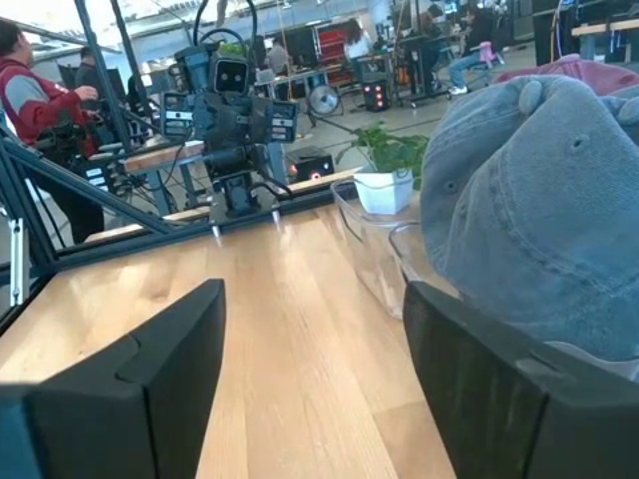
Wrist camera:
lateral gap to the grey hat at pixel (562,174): 11.5 cm to the right
